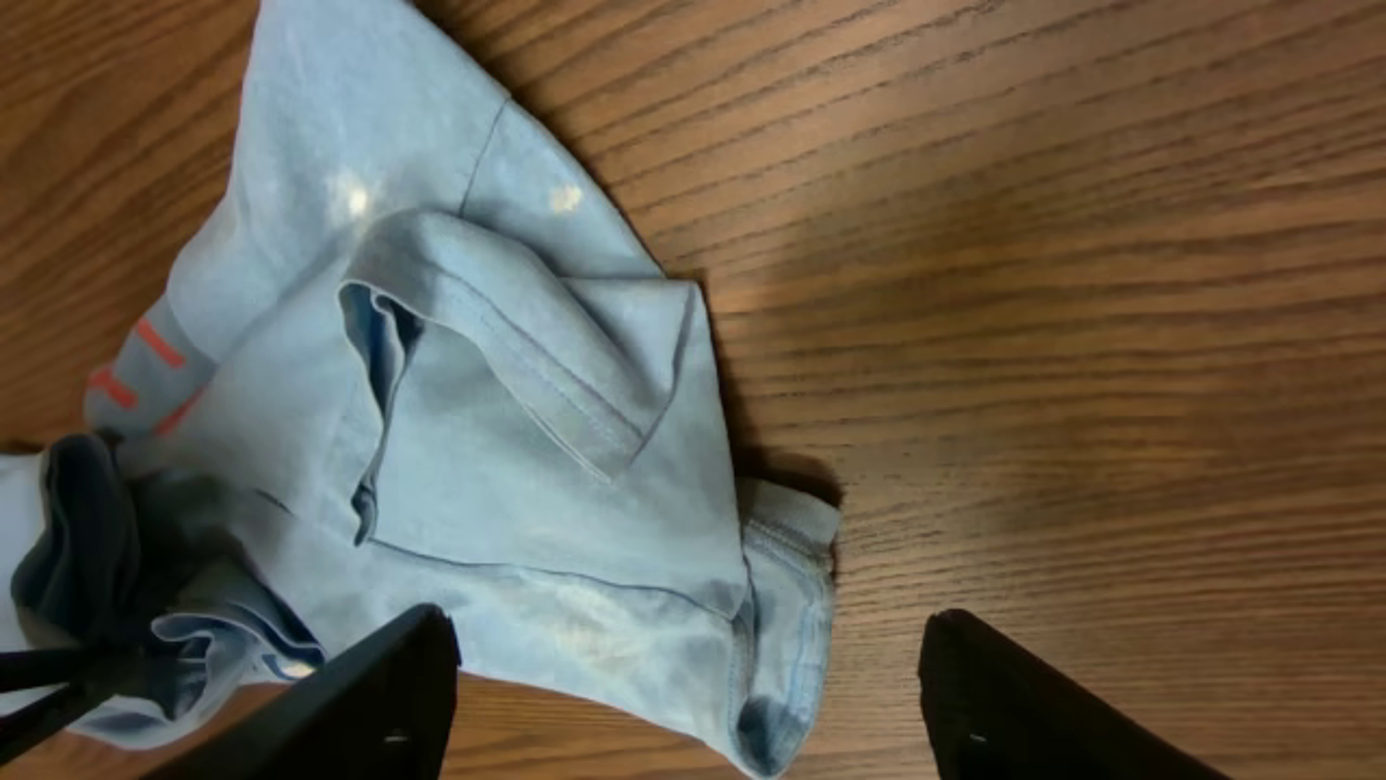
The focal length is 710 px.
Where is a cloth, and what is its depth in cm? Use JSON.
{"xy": [406, 401], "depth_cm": 20.3}
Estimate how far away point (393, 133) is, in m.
0.19
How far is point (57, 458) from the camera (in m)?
0.25
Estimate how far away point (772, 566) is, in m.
0.20
